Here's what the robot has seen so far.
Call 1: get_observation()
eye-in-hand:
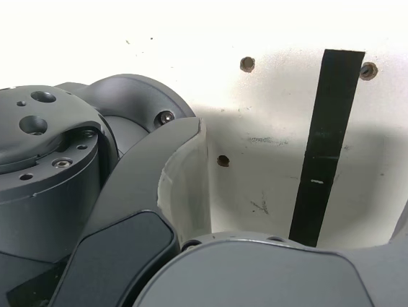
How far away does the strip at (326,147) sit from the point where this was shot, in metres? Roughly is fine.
0.17

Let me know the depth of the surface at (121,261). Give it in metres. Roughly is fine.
0.06

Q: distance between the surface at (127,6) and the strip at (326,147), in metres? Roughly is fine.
0.15

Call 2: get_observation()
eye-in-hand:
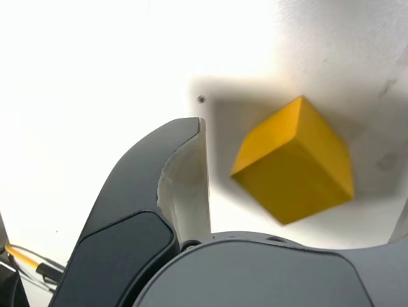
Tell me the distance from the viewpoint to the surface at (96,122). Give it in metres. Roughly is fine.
0.21

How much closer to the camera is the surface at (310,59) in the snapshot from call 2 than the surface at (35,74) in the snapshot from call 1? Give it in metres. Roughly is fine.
0.07

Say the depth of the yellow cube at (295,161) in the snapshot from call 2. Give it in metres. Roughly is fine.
0.12

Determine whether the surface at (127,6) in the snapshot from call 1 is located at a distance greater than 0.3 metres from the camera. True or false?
false

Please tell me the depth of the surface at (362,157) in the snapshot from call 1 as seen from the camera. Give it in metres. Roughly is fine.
0.17

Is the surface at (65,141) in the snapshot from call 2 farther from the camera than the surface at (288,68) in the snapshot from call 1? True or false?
true

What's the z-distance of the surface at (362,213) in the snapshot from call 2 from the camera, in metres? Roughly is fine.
0.18

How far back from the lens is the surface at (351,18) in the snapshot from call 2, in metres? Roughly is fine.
0.12

